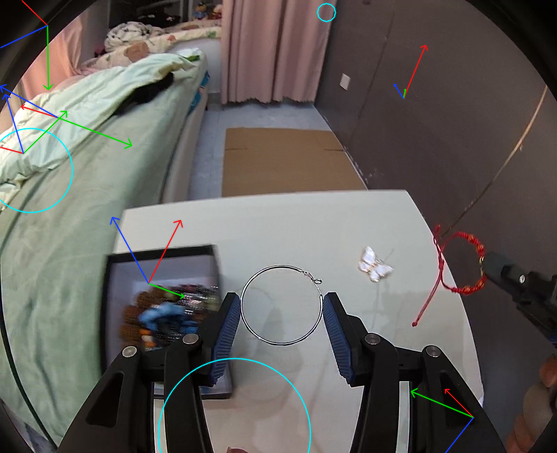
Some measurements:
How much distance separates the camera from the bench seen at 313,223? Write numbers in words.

Twenty-six centimetres

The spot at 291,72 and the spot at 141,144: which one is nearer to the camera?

The spot at 141,144

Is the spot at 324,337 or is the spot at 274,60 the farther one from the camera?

The spot at 274,60

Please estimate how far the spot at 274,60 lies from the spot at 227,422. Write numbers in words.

One hundred sixty-two centimetres

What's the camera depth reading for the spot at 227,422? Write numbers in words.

Thirteen centimetres

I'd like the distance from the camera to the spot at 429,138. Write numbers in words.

Fifty-four centimetres

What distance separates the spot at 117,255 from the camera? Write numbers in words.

Fourteen centimetres

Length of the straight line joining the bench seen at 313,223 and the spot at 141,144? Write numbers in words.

Thirty-seven centimetres

